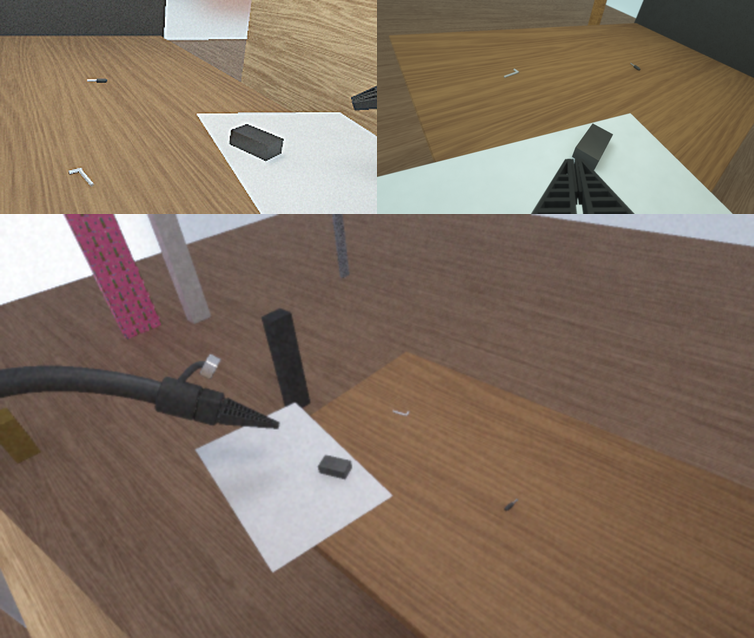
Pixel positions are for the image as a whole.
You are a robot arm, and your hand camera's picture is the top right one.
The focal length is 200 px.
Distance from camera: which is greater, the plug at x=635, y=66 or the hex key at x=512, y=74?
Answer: plug
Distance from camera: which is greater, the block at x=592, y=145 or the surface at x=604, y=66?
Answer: surface at x=604, y=66
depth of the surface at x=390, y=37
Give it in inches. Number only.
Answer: 17.8
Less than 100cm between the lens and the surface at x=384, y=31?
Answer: no
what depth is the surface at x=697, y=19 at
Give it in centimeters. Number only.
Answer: 85.2
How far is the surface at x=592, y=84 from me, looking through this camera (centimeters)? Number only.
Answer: 47.7
